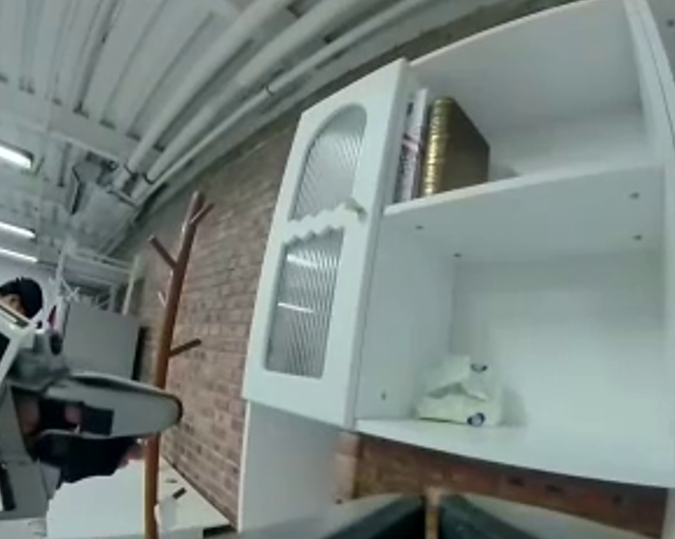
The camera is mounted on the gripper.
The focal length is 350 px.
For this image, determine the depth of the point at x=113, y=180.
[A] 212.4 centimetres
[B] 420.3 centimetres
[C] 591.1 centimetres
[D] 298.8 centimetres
D
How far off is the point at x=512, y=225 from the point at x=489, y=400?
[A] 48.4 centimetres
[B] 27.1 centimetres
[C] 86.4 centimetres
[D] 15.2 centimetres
B
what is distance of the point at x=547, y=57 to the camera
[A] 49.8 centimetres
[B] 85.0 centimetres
A
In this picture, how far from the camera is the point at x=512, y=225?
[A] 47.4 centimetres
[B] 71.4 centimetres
A
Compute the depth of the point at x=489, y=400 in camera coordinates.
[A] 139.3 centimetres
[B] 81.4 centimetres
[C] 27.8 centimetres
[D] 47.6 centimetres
D
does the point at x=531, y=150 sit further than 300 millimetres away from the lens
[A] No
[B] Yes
B
